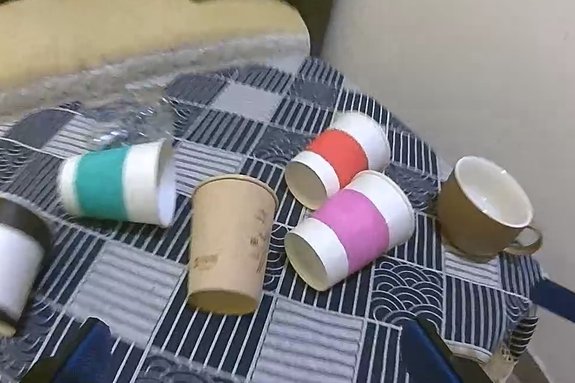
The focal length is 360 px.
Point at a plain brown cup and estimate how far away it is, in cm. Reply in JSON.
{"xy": [230, 254], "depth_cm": 24.3}
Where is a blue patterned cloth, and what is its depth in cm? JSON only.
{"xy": [304, 356], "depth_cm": 25.6}
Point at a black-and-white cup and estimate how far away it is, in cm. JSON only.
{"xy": [2, 265], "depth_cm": 20.9}
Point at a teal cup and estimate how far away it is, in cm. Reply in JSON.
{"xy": [116, 187], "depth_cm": 26.9}
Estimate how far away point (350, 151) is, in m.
0.327
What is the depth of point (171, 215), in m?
0.321
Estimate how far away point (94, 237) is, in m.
0.298
